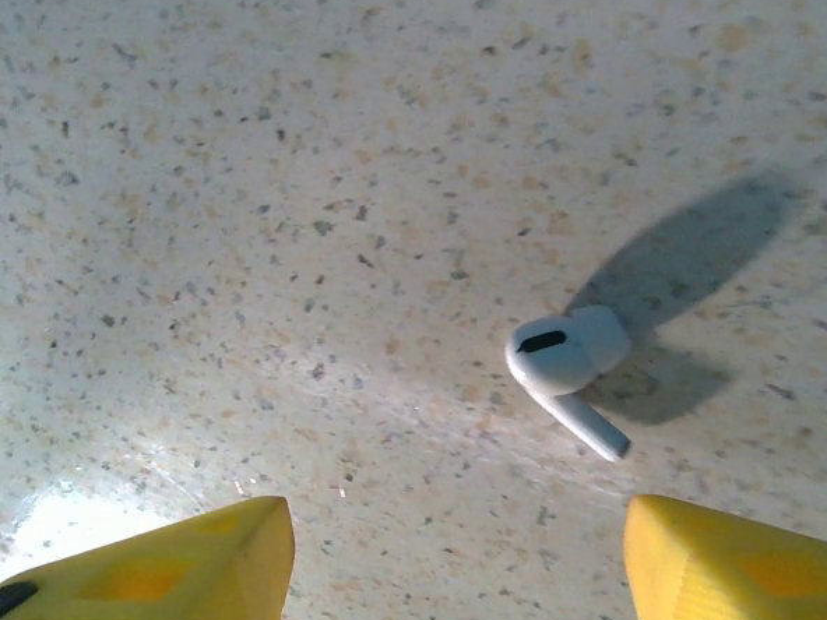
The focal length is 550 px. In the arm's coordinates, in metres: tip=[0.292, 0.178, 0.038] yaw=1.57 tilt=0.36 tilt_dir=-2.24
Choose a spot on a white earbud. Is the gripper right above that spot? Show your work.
White earbud: at (556, 353)
Where the gripper would land: (494, 446)
Error right in the image: about 0.014 m
Error up in the image: about 0.025 m
Image right, in the arm's axes = (cos(yaw), sin(yaw)) = (cos(1.57), sin(1.57)) = (0.001, 1.000)
Image up, in the arm's axes = (-sin(yaw), cos(yaw)) = (-1.000, 0.001)
Move = error right * image right + error up * image up = 0.014 * (0.001, 1.000) + 0.025 * (-1.000, 0.001) = (-0.025, 0.014) m
New position = tip + move = (0.292, 0.178) + (-0.025, 0.014) = (0.267, 0.192) m
Length of the move = sqrt((-0.025)^2 + 0.014^2) = 0.029 m
Lined up (within 0.02 m)? 0.029 >= 0.02, so no
